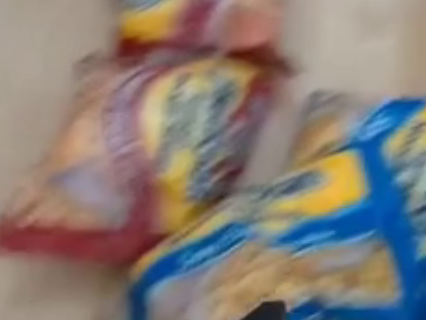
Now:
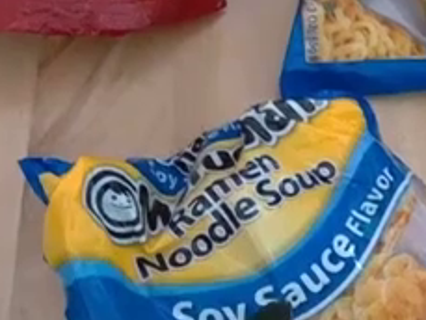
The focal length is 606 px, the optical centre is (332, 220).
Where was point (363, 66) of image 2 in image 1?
hidden
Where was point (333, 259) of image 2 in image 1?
out of view
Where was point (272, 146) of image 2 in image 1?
out of view
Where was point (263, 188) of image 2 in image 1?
out of view
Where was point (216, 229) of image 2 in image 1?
out of view
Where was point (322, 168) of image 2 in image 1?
out of view
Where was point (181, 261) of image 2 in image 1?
out of view
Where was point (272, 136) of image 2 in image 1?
out of view
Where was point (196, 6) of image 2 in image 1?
hidden
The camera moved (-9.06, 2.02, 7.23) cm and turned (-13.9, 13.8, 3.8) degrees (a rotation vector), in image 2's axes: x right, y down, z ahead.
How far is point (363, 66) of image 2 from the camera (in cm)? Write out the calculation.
Same point in image 1: hidden, so can't triangulate
Depth by eye ≈ 22.1 cm
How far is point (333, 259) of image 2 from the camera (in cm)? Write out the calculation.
Same point in image 1: out of view, so can't triangulate
Depth by eye ≈ 16.7 cm
